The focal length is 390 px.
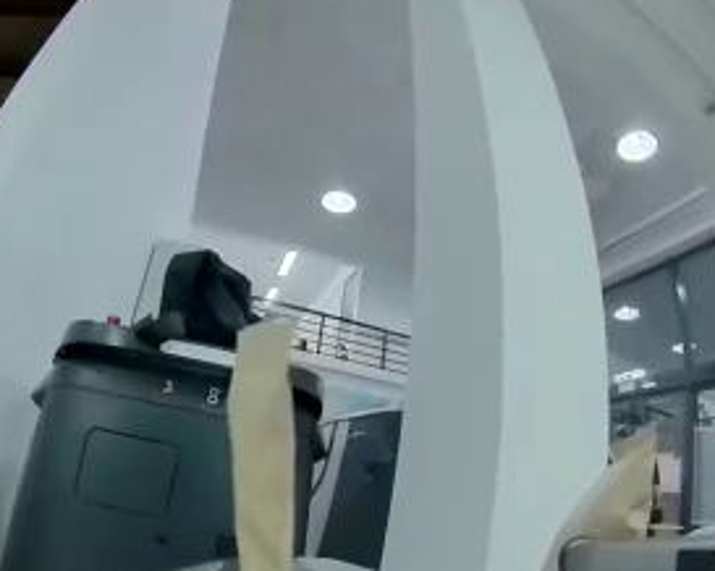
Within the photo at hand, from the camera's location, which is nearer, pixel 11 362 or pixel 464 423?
pixel 464 423

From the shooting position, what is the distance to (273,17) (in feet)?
12.908

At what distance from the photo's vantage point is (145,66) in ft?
3.684

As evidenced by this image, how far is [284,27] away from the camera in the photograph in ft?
13.236

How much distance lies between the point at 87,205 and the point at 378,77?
14.242 feet

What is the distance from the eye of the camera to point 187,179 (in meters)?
2.592

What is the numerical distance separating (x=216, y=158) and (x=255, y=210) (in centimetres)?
107.8

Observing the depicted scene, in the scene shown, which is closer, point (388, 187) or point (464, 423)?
point (464, 423)

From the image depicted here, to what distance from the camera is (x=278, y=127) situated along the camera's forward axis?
195.84 inches

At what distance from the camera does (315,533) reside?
97.8 centimetres

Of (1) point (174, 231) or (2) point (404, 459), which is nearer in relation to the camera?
(2) point (404, 459)

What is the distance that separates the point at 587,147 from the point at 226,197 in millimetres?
4873

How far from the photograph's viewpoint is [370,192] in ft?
19.089

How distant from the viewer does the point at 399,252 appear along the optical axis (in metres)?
6.890

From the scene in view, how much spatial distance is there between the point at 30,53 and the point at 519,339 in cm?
195.5

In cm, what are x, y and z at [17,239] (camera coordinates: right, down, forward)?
(-62.3, -12.0, 58.0)

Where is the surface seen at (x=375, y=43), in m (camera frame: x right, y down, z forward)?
(0.283, -2.651, 4.238)

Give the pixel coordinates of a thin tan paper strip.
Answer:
(260, 454)
